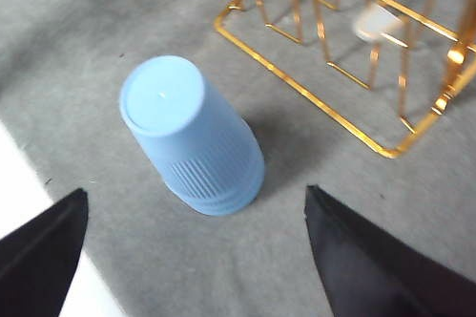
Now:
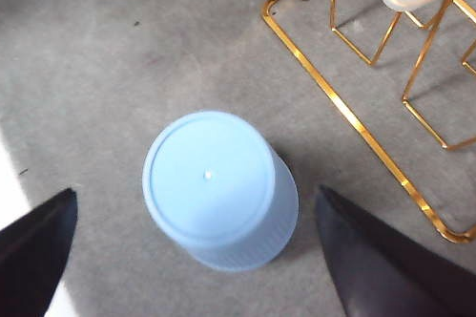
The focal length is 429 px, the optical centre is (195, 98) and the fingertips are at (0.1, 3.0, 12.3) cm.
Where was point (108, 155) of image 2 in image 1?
[112, 154]
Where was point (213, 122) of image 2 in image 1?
[164, 65]
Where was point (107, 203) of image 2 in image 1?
[116, 191]
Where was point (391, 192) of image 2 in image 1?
[333, 131]
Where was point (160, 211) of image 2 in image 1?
[139, 124]
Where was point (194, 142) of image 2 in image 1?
[153, 79]
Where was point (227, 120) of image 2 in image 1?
[174, 61]
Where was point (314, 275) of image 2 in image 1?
[285, 206]
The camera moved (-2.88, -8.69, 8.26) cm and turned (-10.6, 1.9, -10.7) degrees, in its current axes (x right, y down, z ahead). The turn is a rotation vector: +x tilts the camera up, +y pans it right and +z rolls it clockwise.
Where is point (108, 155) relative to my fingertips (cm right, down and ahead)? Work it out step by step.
In image 1: (112, 154)
Lens distortion: small
Without the rotation = (112, 154) rotated by (10.6, -1.9, 10.7) degrees = (96, 57)
Shift in y = 57 - 155 = -98 px
Pixels from centre = 57 - 98 = -41 px
Depth = (focal length * move down - pixels from centre * move ahead) / shift = (429 * (-8.69) - (-41) * 8.26) / (-98) = (-3728.01 - (-338.66)) / (-98) = -3389.35 / (-98) = 34.6 cm
Right of the camera = (x - centre x) * depth / focal length = (108 - 195) * 34.6 / 429 = -7.0 cm
Down from the camera = (y - centre y) * depth / focal length = (155 - 98) * 34.6 / 429 = 4.6 cm
From the fingertips = (right, down, depth) - fingertips = (-7.0, 4.6, 34.6) - (0.1, 3.0, 12.3) = (-7.1, 1.6, 22.3) cm
Between the fingers? no
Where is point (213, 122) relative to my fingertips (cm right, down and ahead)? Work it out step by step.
In image 1: (164, 65)
Lens distortion: small
Without the rotation = (164, 65) rotated by (10.6, -1.9, 10.7) degrees = (163, -24)
Shift in y = -24 - 122 = -146 px
Pixels from centre = -24 - 98 = -122 px
Depth = (focal length * move down - pixels from centre * move ahead) / shift = (429 * (-8.69) - (-122) * 8.26) / (-146) = (-3728.01 - (-1007.72)) / (-146) = -2720.29 / (-146) = 18.6 cm
Right of the camera = (x - centre x) * depth / focal length = (213 - 195) * 18.6 / 429 = 0.8 cm
Down from the camera = (y - centre y) * depth / focal length = (122 - 98) * 18.6 / 429 = 1.0 cm
From the fingertips = (right, down, depth) - fingertips = (0.8, 1.0, 18.6) - (0.1, 3.0, 12.3) = (0.7, -2.0, 6.3) cm
Between the fingers? no
